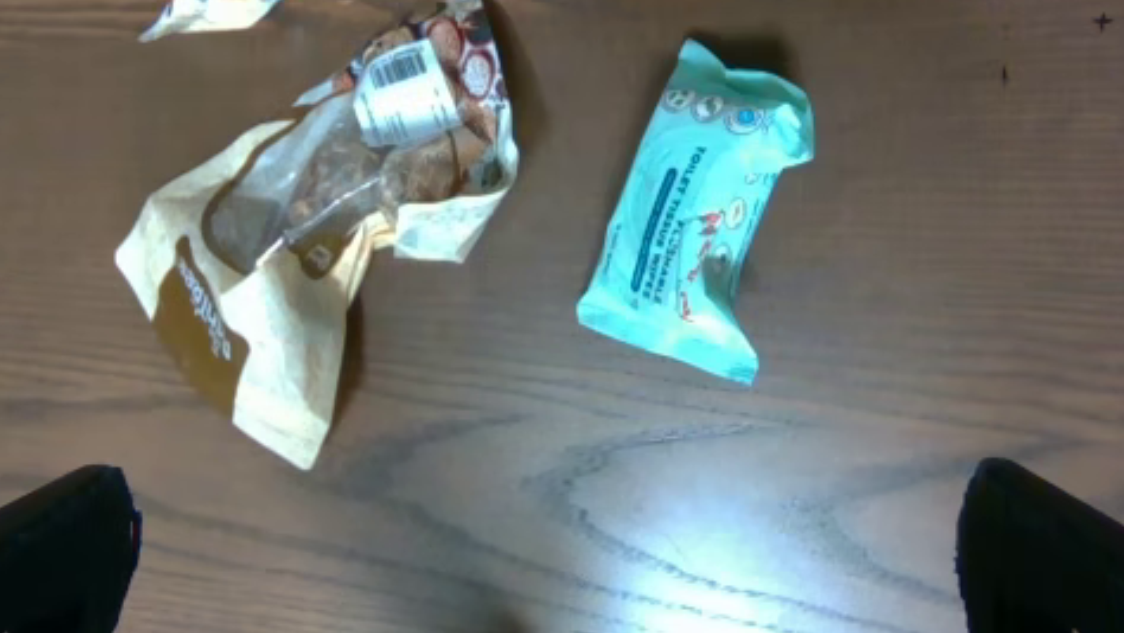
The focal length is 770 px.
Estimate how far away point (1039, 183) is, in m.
0.30
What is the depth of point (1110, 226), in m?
0.29
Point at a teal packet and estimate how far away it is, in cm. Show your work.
Position in the image: (733, 122)
Edge pixels: (661, 354), (769, 75)
Size in the image = sqrt((769 - 661)**2 + (354 - 75)**2) = 299 px
True size ~ 11.2 cm
Distance = focal length * true size / size in the image = 770 * 11.2 / 299 = 28.8 cm
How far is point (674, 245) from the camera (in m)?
0.28
